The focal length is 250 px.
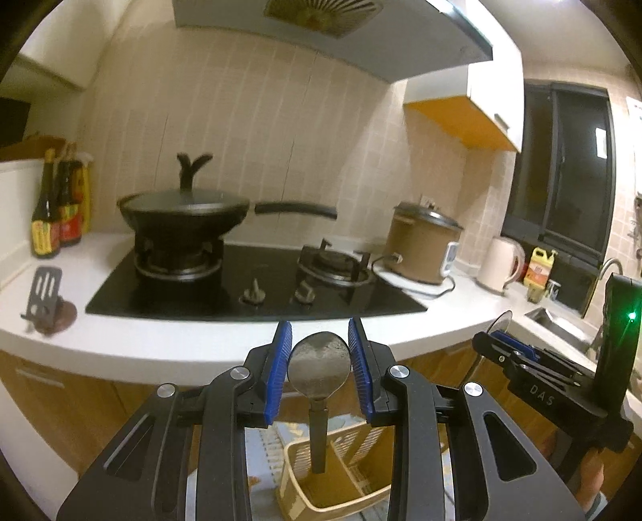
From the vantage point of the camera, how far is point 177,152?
63.7 centimetres

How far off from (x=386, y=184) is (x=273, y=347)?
1.02 meters

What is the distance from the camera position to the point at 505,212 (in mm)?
1134

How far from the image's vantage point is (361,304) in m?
0.53

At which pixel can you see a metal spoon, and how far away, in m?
(319, 364), 0.112 m

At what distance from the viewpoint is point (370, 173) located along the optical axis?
0.94 metres

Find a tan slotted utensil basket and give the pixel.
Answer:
(321, 481)

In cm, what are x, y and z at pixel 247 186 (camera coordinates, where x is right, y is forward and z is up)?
(-24.7, 78.0, 26.7)

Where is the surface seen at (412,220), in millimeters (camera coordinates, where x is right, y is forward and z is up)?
(298, 755, 148)

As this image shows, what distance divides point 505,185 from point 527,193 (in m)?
0.24

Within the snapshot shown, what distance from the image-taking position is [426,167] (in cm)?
104.3

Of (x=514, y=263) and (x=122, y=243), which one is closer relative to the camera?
(x=122, y=243)

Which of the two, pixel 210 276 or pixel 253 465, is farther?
pixel 210 276

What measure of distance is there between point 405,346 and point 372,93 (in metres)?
0.93

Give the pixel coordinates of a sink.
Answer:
[557, 324]

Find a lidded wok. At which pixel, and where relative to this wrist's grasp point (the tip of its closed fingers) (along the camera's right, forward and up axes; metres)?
(184, 208), offset (-0.232, 0.239, 0.132)

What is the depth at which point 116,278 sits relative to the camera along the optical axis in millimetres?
371

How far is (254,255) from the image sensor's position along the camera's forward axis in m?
0.68

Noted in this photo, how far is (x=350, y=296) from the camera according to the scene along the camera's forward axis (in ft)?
1.84

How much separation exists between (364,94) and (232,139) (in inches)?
21.35

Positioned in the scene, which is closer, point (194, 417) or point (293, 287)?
point (194, 417)

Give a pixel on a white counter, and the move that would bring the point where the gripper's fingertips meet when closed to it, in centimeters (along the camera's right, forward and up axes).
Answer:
(192, 340), offset (-17.9, 17.2, -7.1)

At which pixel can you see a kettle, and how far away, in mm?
(501, 264), 846 mm
